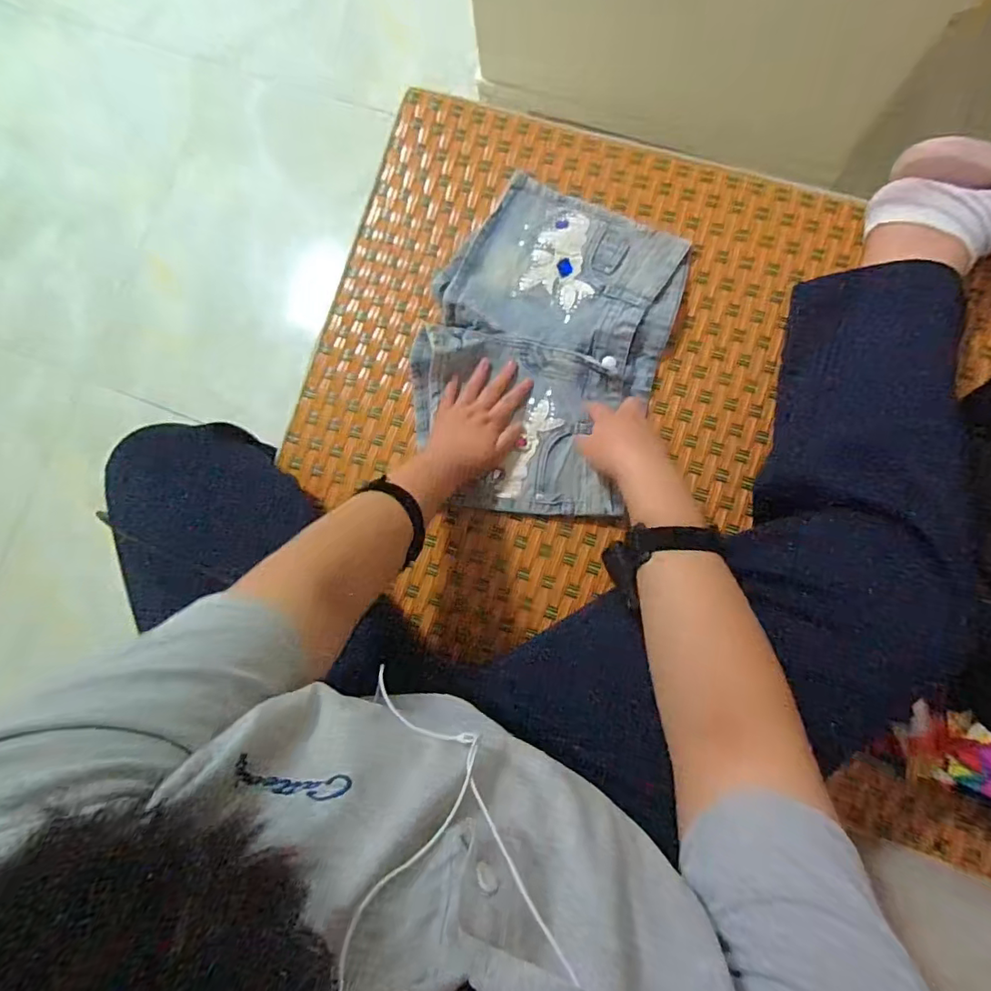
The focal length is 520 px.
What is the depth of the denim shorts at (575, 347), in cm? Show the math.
Opposite edges: (582, 199), (495, 513)
True size: about 39.1 cm
Apparent size = sqrt((582 - 495)^2 + (513 - 199)^2) = 326 px
Distance = focal length * true size / apparent size = 520 * 39.1 / 326 = 62.4 cm
